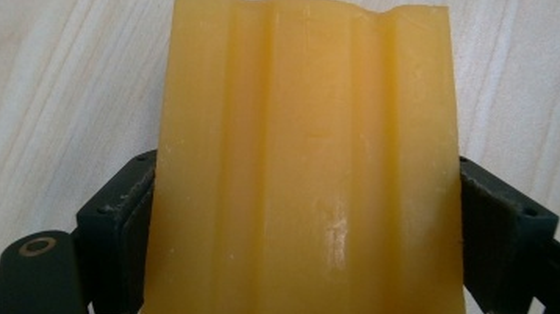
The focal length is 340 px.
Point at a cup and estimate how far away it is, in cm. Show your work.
Pixel: (310, 171)
Edge pixels: (157, 164), (457, 164)
Size in pixels = 457 - 157 = 300 px
True size ~ 6.6 cm
Depth = focal length * true size / size in pixels = 340 * 6.6 / 300 = 7.5 cm
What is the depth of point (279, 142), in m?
0.07
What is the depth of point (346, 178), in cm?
7.3
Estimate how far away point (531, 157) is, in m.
0.11
